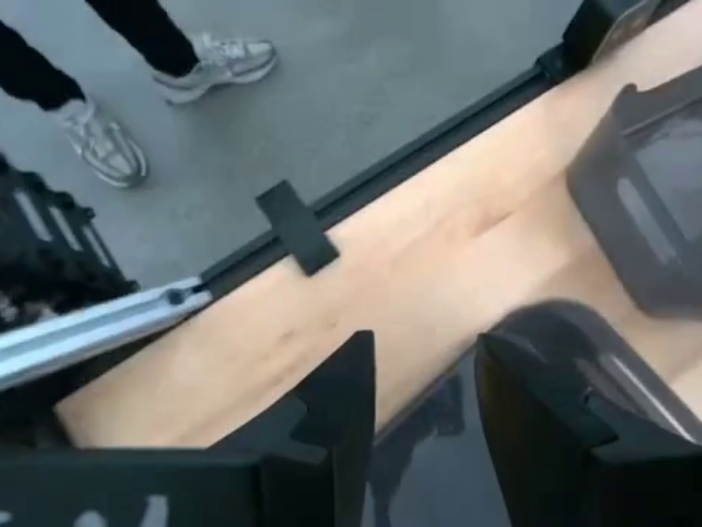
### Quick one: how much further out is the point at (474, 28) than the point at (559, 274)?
92.4 centimeters

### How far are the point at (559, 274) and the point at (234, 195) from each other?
96.1 centimeters

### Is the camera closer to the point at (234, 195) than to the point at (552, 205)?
nope

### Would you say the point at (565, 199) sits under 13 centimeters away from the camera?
nope

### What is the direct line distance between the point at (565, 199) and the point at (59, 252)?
31.3 centimeters

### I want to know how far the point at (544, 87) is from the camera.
31.5 centimeters

